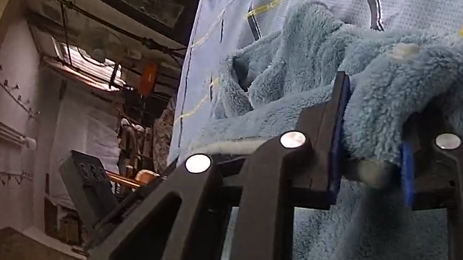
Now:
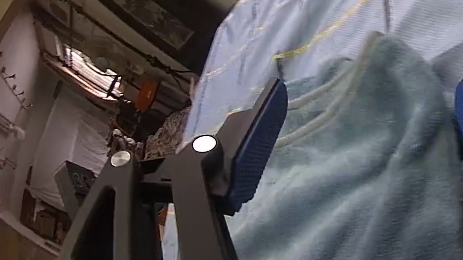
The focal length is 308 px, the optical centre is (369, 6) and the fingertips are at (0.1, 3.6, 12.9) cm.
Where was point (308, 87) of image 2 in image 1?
[277, 44]
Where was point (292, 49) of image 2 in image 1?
[264, 4]
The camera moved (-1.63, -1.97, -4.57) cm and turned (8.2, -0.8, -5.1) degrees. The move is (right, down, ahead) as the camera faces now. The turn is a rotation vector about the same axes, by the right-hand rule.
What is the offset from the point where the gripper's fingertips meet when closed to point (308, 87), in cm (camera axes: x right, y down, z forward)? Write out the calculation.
Match in image 1: (277, 44)
Lens distortion: small
Corrected for the turn = (277, 44) rotated by (-8.2, 0.8, 5.1) degrees = (274, 81)
Disparity in x = 274 - 308 = -34 px
Pixels from centre = 274 - 369 = -95 px
Depth = (focal length * move right - pixels from centre * move ahead) / disparity = (308 * (-1.63) - (-95) * (-4.57)) / (-34) = (-502.04 - 434.15) / (-34) = -936.19 / (-34) = 27.5 cm
Right of the camera: about -5.6 cm
Down from the camera: about 7.6 cm
From the fingertips = (right, down, depth) - fingertips = (-5.6, 7.6, 27.5) - (0.1, 3.6, 12.9) = (-5.7, 4.0, 14.6) cm
Between the fingers? no
